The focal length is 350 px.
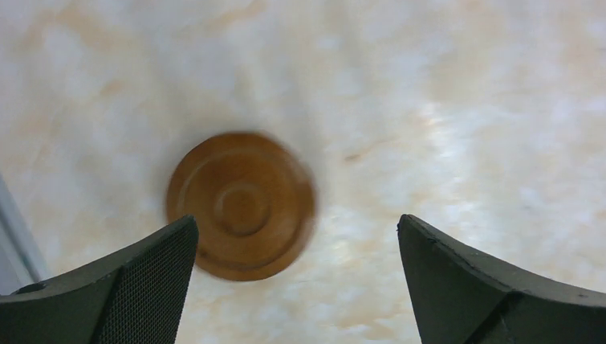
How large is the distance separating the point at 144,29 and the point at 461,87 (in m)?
0.236

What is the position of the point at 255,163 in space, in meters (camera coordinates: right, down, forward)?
(-0.035, -0.006, 0.253)

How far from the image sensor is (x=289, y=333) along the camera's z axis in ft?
0.895

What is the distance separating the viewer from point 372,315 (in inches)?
10.95

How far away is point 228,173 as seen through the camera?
0.251 meters

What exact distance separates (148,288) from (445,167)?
23.5cm

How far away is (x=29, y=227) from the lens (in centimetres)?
24.5

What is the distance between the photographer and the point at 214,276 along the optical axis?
0.261 m

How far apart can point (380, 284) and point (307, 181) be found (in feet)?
0.338

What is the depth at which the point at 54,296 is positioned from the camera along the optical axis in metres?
0.062

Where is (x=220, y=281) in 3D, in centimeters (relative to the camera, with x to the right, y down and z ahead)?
(-6.4, 8.4, 26.3)

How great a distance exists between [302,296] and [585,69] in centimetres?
28.5

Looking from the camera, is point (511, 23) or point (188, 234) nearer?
point (188, 234)

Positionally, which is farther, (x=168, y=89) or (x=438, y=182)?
(x=438, y=182)

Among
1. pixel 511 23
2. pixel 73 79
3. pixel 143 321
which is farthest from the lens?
pixel 511 23

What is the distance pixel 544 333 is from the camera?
0.203ft

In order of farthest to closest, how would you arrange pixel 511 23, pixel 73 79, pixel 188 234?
pixel 511 23 → pixel 73 79 → pixel 188 234

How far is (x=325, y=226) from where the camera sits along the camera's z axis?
0.267 metres

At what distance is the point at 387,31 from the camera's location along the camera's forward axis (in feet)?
0.842

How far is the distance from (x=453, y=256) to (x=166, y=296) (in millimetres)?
91

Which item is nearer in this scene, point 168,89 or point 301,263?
point 168,89

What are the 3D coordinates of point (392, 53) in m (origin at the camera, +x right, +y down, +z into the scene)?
(0.066, -0.087, 0.258)

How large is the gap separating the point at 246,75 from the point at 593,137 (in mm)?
281
